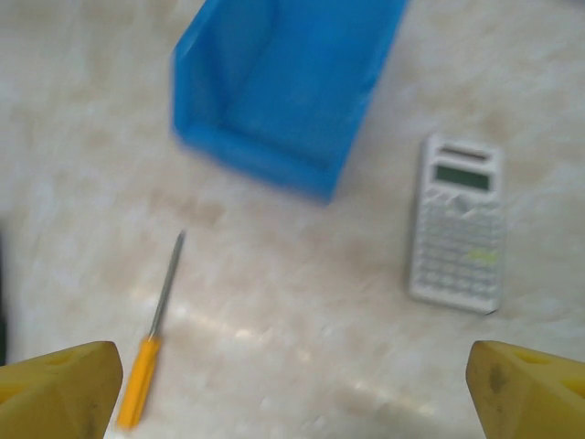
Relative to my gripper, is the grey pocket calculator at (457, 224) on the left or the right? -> Pretty sure it's right.
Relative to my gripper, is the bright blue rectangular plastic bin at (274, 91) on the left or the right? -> Pretty sure it's left.
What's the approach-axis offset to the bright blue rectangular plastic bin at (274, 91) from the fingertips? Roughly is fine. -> 34 centimeters ahead.
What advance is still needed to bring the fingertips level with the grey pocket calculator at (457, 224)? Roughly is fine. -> Close to 23 centimeters.
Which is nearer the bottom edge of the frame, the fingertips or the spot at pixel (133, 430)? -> The spot at pixel (133, 430) is nearer the bottom of the frame than the fingertips.
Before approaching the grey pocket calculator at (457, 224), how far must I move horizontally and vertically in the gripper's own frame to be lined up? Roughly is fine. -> To line the gripper up with the grey pocket calculator at (457, 224) in its own frame, it should move 16 centimeters to the right and 7 centimeters down.
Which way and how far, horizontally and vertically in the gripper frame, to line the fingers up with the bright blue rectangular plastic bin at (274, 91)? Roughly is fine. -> Shift 2 centimeters to the left and 3 centimeters up.
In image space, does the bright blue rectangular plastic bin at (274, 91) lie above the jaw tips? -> Yes.
